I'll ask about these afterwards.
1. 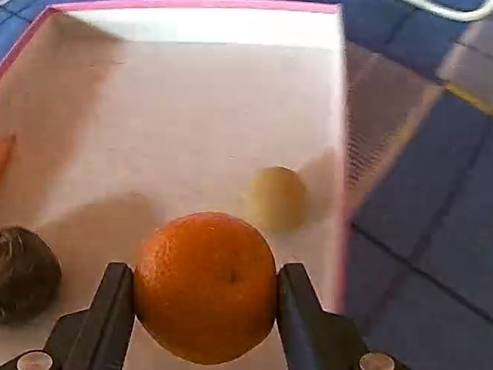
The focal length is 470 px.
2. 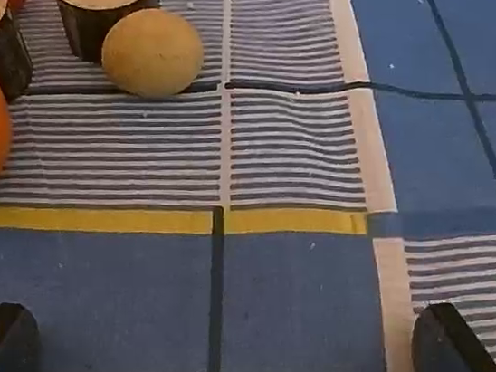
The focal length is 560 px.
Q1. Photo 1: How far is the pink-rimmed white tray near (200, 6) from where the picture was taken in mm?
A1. 262 mm

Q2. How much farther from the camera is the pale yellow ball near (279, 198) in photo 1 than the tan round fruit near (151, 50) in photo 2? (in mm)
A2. 25 mm

